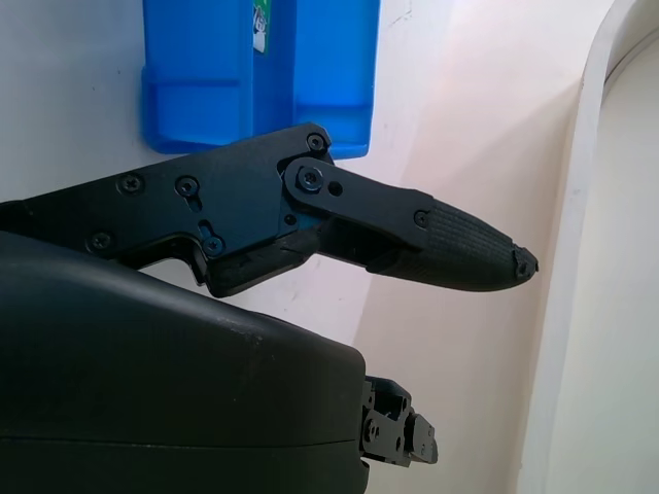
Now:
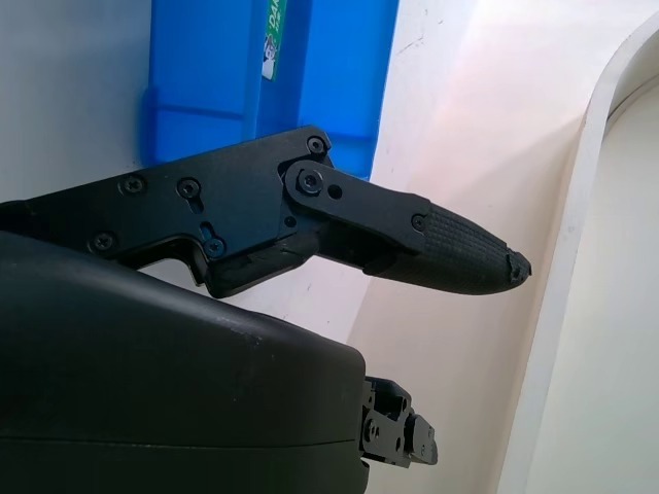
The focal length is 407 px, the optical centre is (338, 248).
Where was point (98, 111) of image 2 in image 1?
[99, 89]
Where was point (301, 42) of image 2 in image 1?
[292, 17]
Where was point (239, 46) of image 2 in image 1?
[231, 15]
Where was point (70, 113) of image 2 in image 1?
[73, 91]
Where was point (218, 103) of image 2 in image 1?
[215, 73]
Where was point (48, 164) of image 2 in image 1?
[56, 141]
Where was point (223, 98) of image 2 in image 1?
[219, 67]
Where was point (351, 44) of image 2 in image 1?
[342, 16]
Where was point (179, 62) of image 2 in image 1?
[174, 36]
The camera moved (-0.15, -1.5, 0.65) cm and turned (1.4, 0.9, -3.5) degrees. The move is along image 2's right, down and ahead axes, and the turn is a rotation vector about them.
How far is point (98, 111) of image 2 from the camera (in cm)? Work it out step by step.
Same point in image 1: (99, 89)
Lens distortion: small
Corrected for the turn = (99, 89) rotated by (-1.4, -0.9, 3.5) degrees = (103, 85)
Parallax in y = 85 - 111 = -26 px
Pixels from centre = 85 - 248 = -163 px
Depth = (focal length * move down - pixels from centre * move ahead) / parallax = (407 * (-1.5) - (-163) * 0.65) / (-26) = (-610.5 - (-105.95)) / (-26) = -504.55 / (-26) = 19.4 cm
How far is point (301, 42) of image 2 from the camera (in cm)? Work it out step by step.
Same point in image 1: (292, 17)
Lens distortion: small
Corrected for the turn = (292, 17) rotated by (-1.4, -0.9, 3.5) degrees = (300, 27)
Parallax in y = 27 - 42 = -15 px
Pixels from centre = 27 - 248 = -221 px
Depth = (focal length * move down - pixels from centre * move ahead) / parallax = (407 * (-1.5) - (-221) * 0.65) / (-15) = (-610.5 - (-143.65)) / (-15) = -466.85 / (-15) = 31.1 cm
